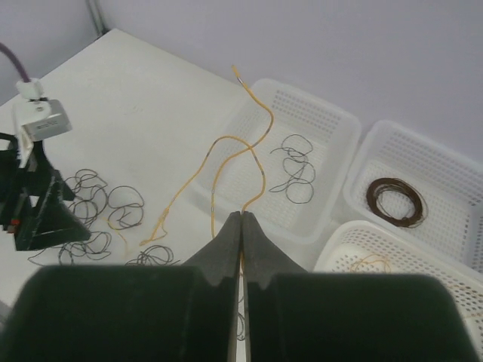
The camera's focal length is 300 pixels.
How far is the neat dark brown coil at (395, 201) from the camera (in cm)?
64.3
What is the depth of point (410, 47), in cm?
54.1
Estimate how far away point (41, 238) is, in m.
0.34
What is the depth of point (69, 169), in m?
0.64
